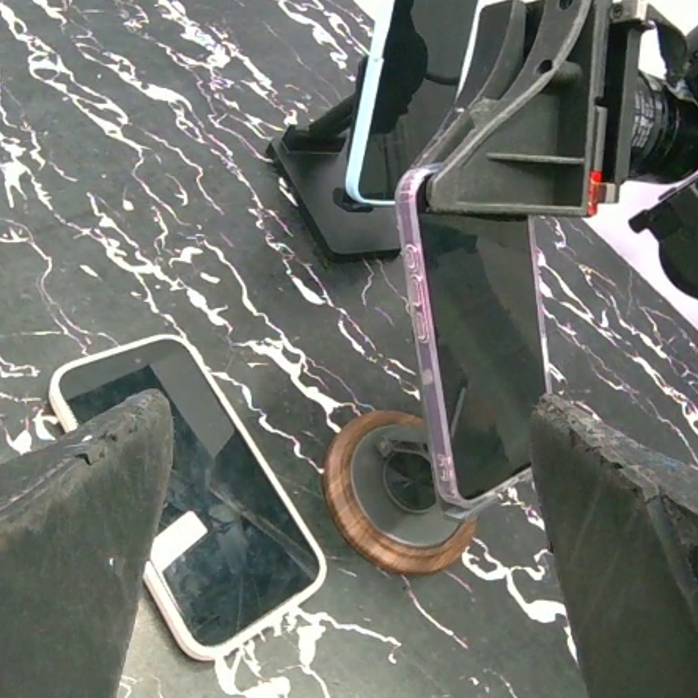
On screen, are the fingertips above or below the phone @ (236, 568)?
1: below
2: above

2

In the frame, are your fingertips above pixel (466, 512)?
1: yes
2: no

1

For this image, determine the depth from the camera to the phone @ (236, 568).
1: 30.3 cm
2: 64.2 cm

1

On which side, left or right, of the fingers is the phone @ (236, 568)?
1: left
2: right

1

